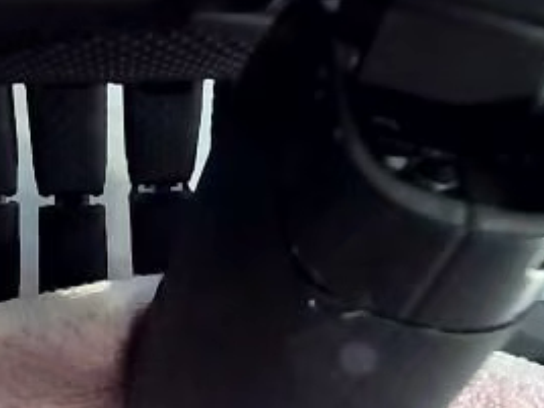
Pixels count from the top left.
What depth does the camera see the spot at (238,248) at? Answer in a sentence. That's 6.5 centimeters.
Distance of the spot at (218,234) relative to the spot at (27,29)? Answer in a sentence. I get 2.9 centimeters.
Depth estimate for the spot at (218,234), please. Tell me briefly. Depth: 6.6 centimeters.
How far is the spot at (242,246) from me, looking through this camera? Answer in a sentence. I'd say 6.4 centimeters.
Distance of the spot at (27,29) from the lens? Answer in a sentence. I'd say 6.2 centimeters.
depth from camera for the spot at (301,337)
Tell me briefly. Roughly 6.3 centimeters from the viewpoint.
